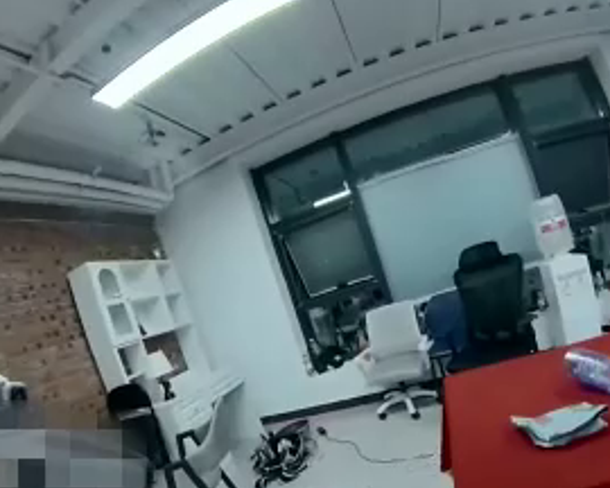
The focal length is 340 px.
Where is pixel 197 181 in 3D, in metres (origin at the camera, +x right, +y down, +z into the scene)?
(-1.083, -0.651, 3.490)

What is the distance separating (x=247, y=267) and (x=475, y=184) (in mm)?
2294

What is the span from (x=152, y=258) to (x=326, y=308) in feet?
6.08

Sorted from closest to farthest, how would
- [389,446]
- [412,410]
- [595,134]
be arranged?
[389,446] → [412,410] → [595,134]

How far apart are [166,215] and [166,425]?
7.288ft

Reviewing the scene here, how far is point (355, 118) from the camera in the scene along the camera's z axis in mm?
3298

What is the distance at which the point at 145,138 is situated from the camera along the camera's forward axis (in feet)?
7.64

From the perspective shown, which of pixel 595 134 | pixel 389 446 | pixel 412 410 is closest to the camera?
pixel 389 446

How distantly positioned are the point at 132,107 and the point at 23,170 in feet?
2.99

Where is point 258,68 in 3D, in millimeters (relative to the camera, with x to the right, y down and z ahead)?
(-362, -1372, 2643)

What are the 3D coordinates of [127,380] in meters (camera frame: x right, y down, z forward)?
(-1.318, 0.938, 2.205)

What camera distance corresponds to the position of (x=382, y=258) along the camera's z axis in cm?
323.6

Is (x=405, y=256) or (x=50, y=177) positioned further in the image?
(x=405, y=256)

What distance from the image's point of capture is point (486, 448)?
18.59 inches

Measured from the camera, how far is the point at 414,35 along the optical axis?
2.66 metres

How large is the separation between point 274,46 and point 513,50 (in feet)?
6.57

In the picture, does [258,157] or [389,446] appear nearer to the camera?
[389,446]

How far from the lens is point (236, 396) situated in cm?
294.6

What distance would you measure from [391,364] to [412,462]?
3.065ft

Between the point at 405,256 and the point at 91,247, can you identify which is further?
the point at 405,256

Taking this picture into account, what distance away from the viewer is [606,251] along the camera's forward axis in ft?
8.79

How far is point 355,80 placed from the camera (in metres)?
2.99

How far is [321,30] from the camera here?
7.861 ft
